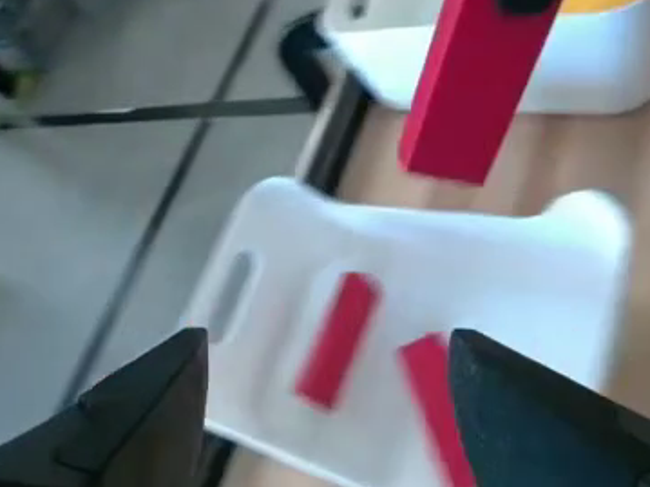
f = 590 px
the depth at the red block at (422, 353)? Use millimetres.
301mm
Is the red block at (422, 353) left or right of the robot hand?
right
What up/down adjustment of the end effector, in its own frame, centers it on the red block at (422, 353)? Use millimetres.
down 94mm
